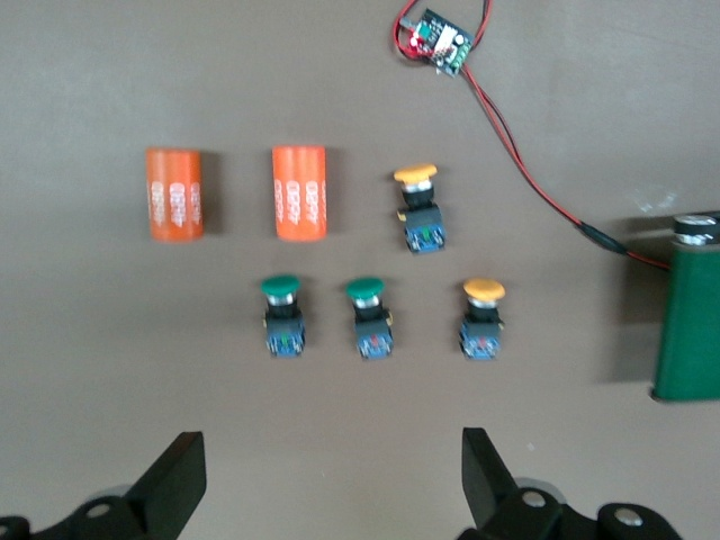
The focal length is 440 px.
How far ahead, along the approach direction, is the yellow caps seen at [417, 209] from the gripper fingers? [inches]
About 10in, forward only.
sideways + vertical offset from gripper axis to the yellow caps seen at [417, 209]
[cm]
It's 6cm right and 10cm up.
